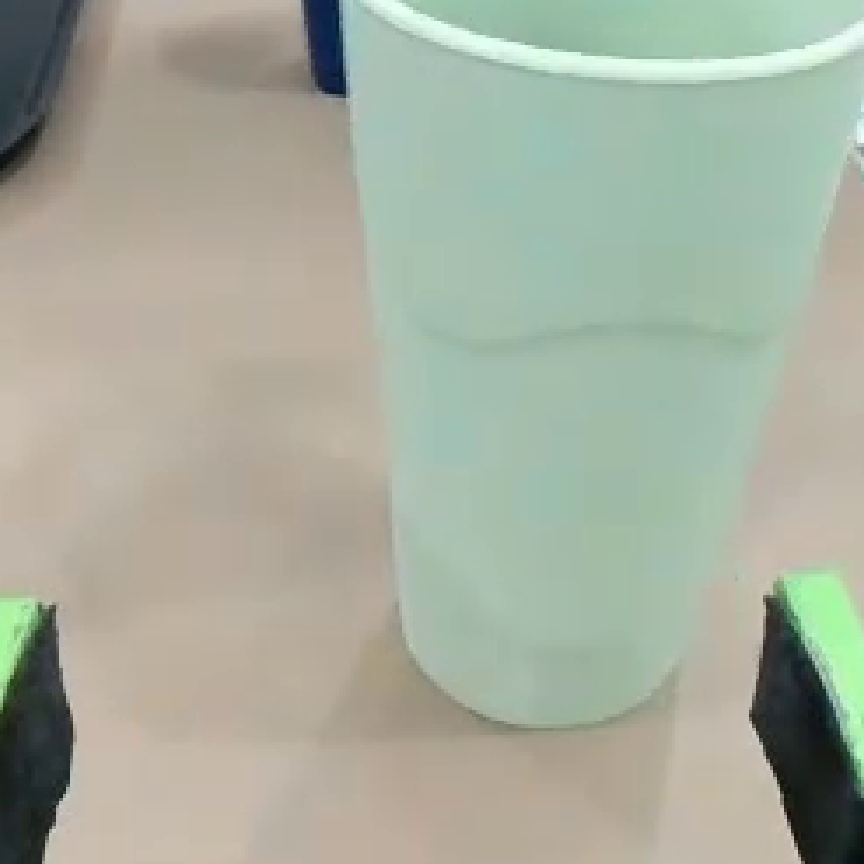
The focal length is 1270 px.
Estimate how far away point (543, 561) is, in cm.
22.0
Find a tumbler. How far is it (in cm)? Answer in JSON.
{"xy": [596, 299], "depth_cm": 18.2}
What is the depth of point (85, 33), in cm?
54.2
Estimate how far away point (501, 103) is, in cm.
16.5
